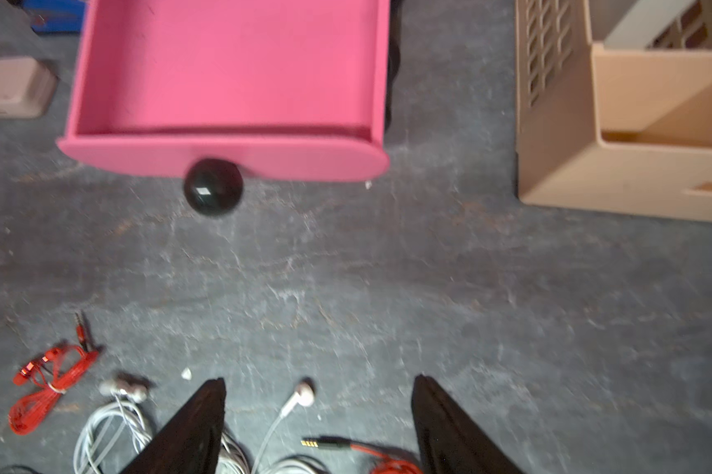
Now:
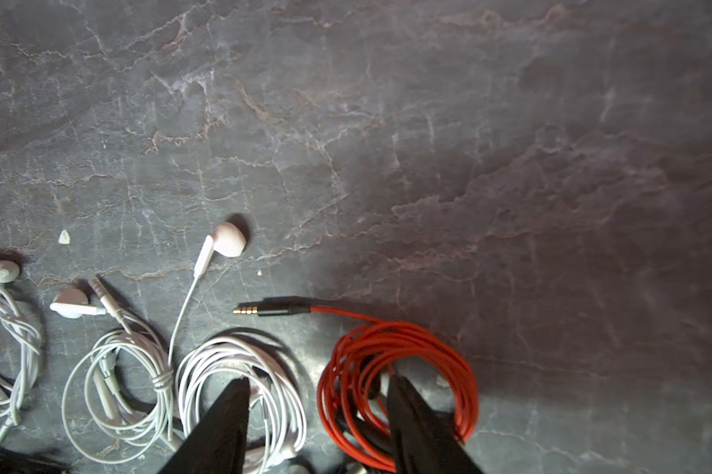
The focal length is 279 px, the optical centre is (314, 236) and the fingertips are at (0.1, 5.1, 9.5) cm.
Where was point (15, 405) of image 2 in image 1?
out of view
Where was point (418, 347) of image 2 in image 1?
out of view
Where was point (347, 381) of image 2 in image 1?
out of view
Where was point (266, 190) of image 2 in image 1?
[328, 365]
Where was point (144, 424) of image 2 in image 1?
out of view
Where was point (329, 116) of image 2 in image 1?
[367, 330]
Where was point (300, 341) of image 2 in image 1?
[341, 468]
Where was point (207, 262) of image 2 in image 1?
[291, 409]
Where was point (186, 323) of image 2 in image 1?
[265, 447]
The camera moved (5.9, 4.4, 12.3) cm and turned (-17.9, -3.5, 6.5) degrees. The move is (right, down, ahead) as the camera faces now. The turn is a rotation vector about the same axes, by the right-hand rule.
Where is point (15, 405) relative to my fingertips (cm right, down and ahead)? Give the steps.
Match in image 1: out of view, so can't triangulate
Depth by eye ≈ 16.4 cm
Right of the camera ≈ -17.7 cm
Down from the camera ≈ 9.3 cm
From the fingertips = (right, down, depth) - fingertips = (-17.7, 9.3, 16.4) - (0.1, 5.1, 9.5) = (-17.8, 4.2, 6.9) cm
Between the fingers? no
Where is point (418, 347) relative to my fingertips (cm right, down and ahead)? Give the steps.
Match in image 1: out of view, so can't triangulate
Depth by eye ≈ 11.2 cm
Right of the camera ≈ 4.2 cm
Down from the camera ≈ 4.2 cm
From the fingertips = (right, down, depth) - fingertips = (4.2, 4.2, 11.2) - (0.1, 5.1, 9.5) = (4.1, -0.9, 1.7) cm
Between the fingers? no
